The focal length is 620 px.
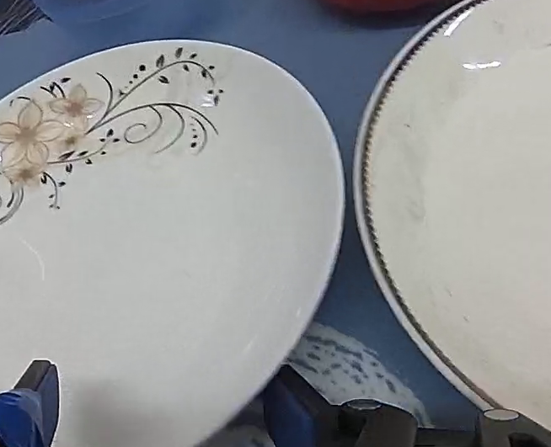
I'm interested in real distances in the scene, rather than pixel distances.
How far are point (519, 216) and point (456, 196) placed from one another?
2.0 centimetres

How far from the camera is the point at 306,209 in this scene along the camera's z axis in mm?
180

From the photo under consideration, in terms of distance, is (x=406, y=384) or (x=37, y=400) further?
(x=406, y=384)

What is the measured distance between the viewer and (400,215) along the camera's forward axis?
170mm

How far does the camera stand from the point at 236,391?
0.474 ft

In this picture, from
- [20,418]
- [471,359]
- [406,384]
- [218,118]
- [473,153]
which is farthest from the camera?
[218,118]

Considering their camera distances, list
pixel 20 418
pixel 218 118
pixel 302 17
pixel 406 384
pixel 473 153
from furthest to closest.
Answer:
1. pixel 302 17
2. pixel 218 118
3. pixel 473 153
4. pixel 406 384
5. pixel 20 418

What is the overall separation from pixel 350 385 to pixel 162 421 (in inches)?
2.07

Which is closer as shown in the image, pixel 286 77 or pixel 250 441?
pixel 250 441

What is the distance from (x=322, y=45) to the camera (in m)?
0.264

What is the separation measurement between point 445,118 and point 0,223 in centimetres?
17.3

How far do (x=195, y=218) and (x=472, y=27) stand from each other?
0.117 metres

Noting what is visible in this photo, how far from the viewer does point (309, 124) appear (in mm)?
191

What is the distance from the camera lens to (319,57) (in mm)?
258

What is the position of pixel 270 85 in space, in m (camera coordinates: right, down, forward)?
(-0.001, -0.046, 0.210)

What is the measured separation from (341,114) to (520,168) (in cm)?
7.4

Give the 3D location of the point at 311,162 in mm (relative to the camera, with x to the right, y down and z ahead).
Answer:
(11, -18, 186)

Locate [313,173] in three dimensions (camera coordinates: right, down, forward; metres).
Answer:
(0.011, -0.014, 0.183)

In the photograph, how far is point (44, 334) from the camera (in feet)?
0.664

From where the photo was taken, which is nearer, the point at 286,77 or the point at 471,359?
the point at 471,359

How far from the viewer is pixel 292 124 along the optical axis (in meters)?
0.200

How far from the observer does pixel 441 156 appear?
190 millimetres

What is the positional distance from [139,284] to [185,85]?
8.1 cm
